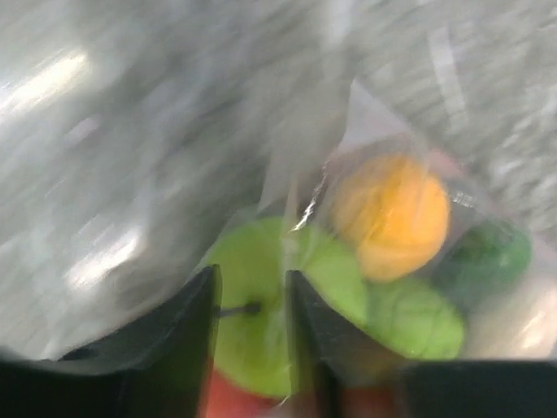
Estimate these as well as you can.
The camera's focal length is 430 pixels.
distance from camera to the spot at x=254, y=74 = 20.3 cm
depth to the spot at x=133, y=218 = 20.7 cm
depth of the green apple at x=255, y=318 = 16.2 cm
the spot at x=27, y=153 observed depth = 18.2 cm
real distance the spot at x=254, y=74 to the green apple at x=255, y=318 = 11.3 cm
